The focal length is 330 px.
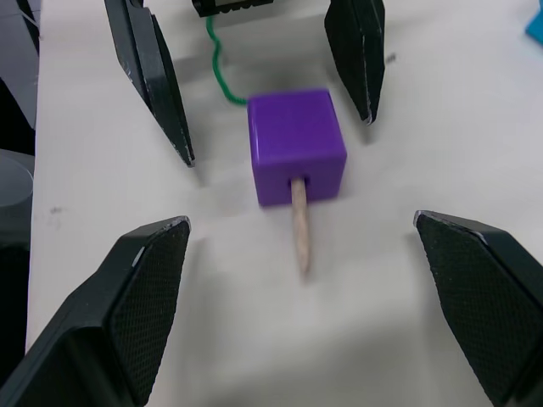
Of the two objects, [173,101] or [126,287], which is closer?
[126,287]

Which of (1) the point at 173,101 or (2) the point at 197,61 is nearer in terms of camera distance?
(1) the point at 173,101

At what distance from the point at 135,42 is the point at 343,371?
11.9 cm

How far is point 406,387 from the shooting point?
0.088m

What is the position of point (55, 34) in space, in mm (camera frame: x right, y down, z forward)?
(-111, -86, 168)

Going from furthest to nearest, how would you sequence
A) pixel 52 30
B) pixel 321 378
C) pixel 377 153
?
1. pixel 52 30
2. pixel 377 153
3. pixel 321 378

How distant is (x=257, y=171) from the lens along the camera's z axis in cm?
9.7

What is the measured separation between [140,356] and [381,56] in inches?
4.49

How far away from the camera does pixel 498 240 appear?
71mm

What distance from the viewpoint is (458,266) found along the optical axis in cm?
8.0

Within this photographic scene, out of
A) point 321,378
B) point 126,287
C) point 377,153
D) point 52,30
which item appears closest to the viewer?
point 126,287

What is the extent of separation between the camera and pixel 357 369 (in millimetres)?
92

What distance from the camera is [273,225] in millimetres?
114

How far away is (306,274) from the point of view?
10.6 cm

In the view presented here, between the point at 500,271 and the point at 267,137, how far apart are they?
0.221 feet

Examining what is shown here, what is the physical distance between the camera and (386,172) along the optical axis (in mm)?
119

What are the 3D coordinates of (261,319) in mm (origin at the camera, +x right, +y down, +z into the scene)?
(-3, 36, 99)

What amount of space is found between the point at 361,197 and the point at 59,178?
11.3cm

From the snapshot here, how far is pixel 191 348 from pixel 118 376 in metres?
0.037

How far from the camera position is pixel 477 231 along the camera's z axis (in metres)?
0.075

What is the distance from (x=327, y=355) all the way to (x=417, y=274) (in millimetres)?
37

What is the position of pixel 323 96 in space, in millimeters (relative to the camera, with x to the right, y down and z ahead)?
(17, -35, 109)

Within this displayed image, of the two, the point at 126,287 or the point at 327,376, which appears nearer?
the point at 126,287
